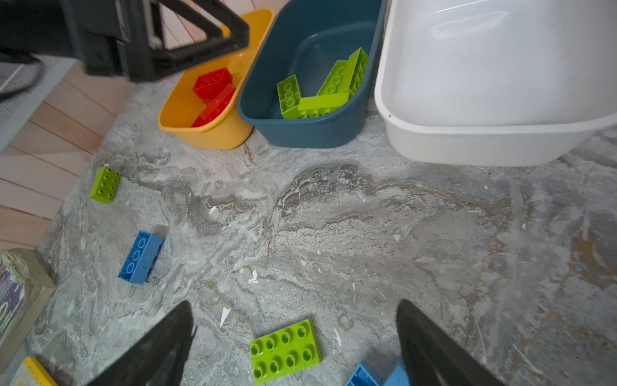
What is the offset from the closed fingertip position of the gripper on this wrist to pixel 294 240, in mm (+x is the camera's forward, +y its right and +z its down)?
(155, -3, 3)

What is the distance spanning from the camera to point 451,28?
278 millimetres

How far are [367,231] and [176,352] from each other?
18.4 centimetres

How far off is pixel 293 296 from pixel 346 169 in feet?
0.479

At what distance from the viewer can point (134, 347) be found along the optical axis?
0.070 metres

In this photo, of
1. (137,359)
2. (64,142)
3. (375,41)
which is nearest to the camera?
(137,359)

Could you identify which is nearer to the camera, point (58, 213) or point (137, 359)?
point (137, 359)

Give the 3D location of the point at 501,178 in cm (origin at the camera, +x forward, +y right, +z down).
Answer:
(19.4, 18.6, -1.0)

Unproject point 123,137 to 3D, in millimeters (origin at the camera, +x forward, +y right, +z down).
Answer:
(562, -450, -127)

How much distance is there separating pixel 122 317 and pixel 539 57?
22.89 inches

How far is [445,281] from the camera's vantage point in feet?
0.588

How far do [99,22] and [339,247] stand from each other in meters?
0.236

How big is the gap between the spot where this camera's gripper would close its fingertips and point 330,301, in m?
0.128

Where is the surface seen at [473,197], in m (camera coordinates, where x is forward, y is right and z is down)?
(0.196, 0.162, 0.006)

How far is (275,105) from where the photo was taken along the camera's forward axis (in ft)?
1.127

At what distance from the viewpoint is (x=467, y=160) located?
0.196 meters

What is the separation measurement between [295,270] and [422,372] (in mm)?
163

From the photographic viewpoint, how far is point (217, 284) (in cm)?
26.6

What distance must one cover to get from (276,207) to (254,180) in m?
0.060

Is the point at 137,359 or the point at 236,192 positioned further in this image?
the point at 236,192

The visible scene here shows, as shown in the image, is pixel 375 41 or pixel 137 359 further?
pixel 375 41

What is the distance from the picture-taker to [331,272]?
0.718 feet

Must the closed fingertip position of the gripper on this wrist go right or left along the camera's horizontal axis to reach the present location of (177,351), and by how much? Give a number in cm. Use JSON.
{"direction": "left", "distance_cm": 4.6}

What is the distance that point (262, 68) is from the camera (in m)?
0.319

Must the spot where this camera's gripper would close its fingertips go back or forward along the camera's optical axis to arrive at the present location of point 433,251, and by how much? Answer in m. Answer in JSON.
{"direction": "forward", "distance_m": 0.096}

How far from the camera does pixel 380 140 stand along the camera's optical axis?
0.852ft

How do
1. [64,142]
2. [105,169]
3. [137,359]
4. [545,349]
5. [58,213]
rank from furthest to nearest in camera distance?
1. [64,142]
2. [58,213]
3. [105,169]
4. [545,349]
5. [137,359]
